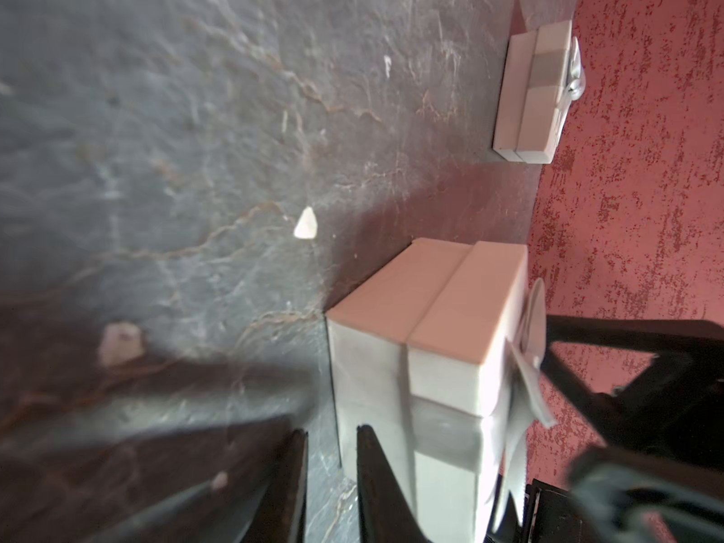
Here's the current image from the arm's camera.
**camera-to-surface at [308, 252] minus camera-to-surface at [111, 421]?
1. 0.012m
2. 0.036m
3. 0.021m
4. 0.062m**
2. 0.036m

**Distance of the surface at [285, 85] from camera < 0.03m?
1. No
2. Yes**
1. No

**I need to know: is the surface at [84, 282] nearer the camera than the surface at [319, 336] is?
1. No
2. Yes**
2. Yes

